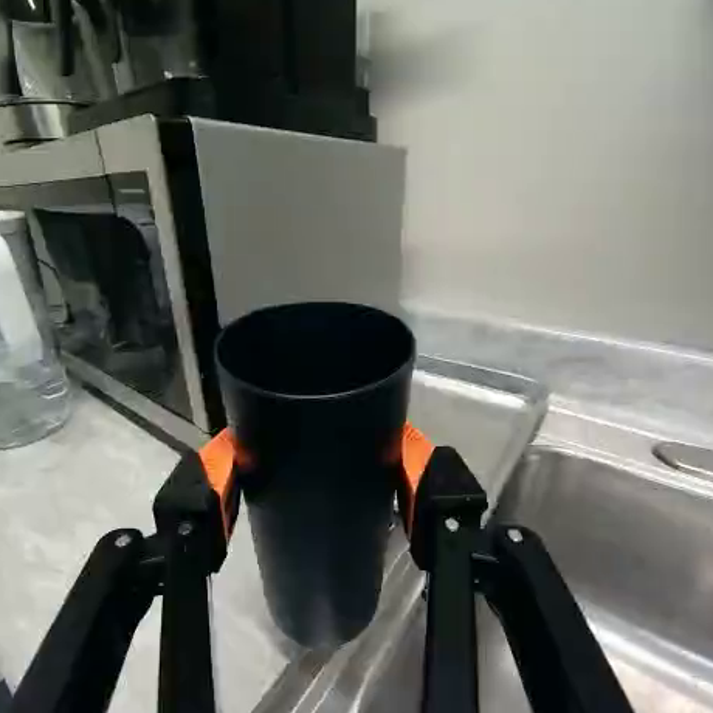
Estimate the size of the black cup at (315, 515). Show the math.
Physical size ≈ 17.2 cm
Edge pixels: (315, 303), (315, 645)
Size in the image = 645 - 303 = 342 px
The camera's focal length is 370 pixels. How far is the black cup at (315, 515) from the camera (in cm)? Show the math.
Depth = focal length × physical size / size in the image = 370 × 17.2 / 342 = 18.6 cm
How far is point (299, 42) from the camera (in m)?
0.359
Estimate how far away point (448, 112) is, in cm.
50.8
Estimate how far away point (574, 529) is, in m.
0.428
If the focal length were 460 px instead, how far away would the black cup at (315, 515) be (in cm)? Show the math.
Depth = focal length × physical size / size in the image = 460 × 17.2 / 342 = 23.1 cm
